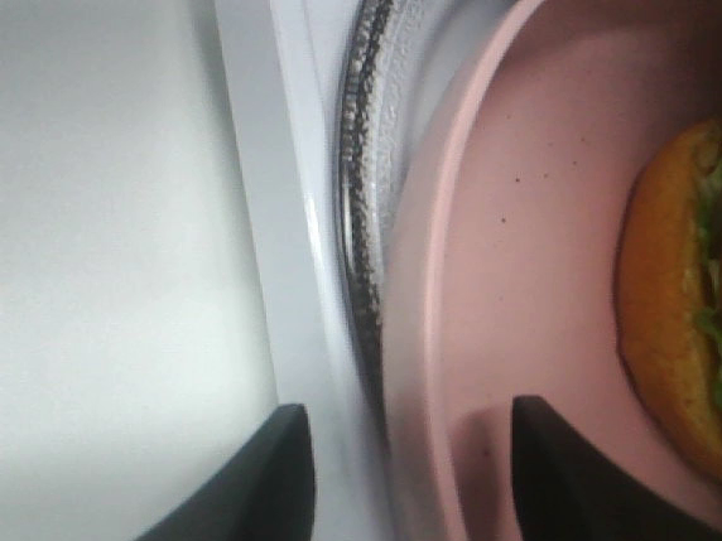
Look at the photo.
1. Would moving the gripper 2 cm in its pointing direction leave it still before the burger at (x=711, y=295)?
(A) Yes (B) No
A
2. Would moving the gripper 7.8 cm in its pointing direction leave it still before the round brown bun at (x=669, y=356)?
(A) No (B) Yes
A
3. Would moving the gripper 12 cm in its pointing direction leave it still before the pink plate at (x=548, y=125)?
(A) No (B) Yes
A
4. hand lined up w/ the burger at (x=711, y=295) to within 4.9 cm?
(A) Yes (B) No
B
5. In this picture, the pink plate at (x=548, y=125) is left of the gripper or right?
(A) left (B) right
B
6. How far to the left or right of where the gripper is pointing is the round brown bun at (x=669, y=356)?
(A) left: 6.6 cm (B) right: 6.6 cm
B
